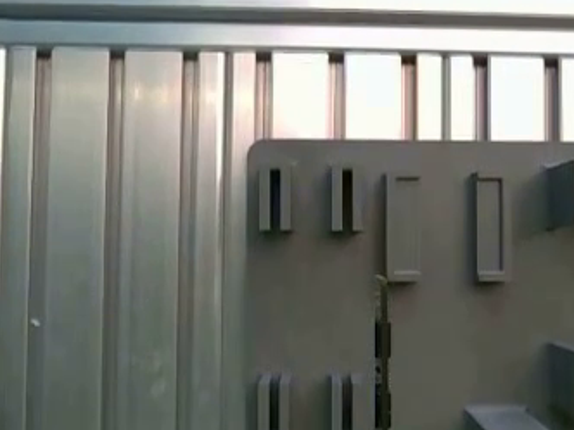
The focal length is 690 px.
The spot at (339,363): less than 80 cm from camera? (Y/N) Y
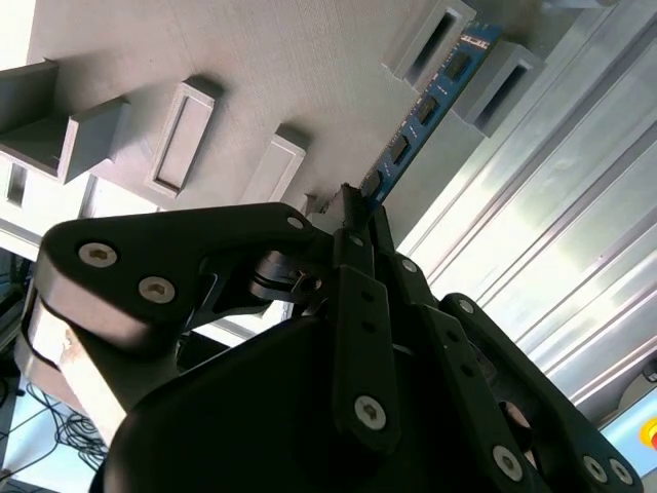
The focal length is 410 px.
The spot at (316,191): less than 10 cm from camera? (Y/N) N
